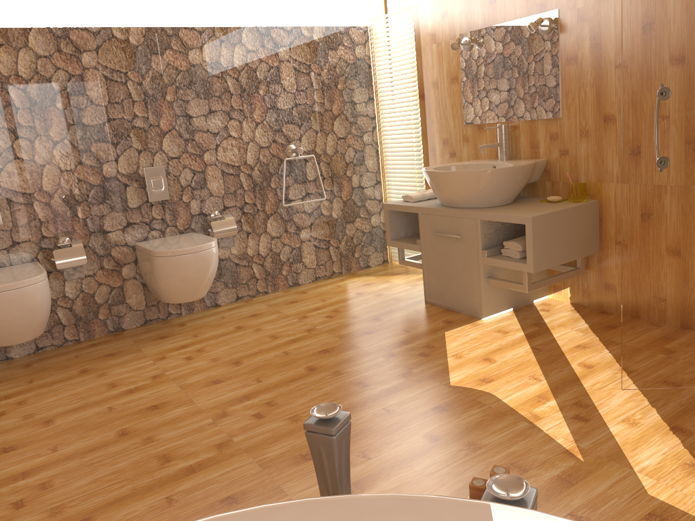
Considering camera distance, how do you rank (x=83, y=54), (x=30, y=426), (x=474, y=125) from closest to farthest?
(x=30, y=426) < (x=83, y=54) < (x=474, y=125)

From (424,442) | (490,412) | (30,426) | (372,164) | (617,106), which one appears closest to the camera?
(424,442)

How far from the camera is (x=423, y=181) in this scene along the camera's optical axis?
4084mm

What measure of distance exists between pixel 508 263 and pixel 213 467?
1.67 meters

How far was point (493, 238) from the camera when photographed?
3081 millimetres

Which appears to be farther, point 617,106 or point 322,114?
point 322,114

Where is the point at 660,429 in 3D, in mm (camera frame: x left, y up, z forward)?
(-1017, -548, 1955)

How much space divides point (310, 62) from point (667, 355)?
2840mm

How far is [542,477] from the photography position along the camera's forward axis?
69.6 inches

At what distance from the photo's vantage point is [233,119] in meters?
3.75

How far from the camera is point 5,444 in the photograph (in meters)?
2.32

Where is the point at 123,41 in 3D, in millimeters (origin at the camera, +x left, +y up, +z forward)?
(1247, 1217, 3346)

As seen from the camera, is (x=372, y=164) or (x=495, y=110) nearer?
(x=495, y=110)

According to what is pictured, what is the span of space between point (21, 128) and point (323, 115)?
1835 mm

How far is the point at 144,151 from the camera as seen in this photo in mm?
3488

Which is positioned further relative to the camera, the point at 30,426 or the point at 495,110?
the point at 495,110

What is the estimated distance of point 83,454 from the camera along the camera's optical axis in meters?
2.18

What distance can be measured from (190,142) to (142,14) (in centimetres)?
74

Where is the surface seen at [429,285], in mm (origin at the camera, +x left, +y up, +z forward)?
(-474, -146, 3457)

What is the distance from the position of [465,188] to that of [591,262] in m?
0.76

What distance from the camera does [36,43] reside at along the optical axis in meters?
3.12

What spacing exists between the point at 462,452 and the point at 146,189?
2.44m

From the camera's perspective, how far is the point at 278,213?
4.01 m
